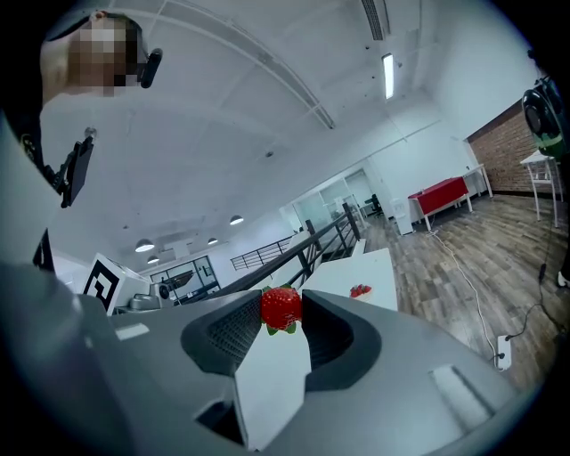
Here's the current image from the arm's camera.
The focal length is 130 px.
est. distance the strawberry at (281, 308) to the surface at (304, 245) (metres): 1.246
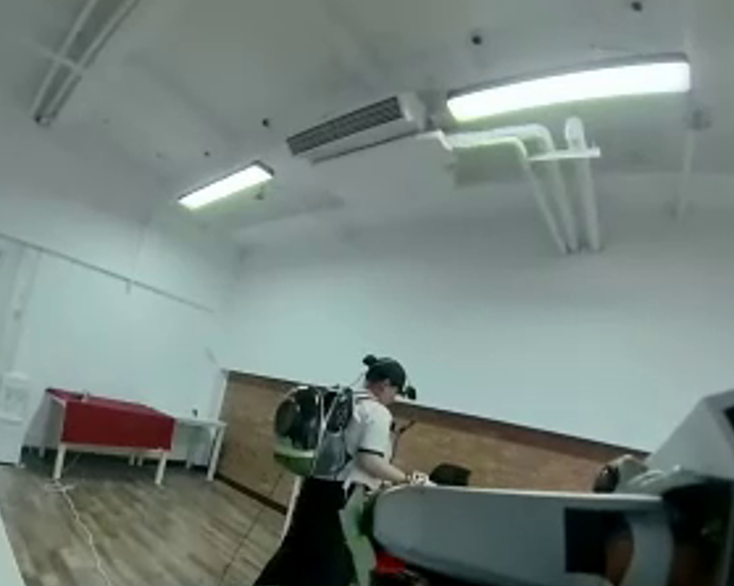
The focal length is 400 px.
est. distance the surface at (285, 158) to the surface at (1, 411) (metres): 3.533
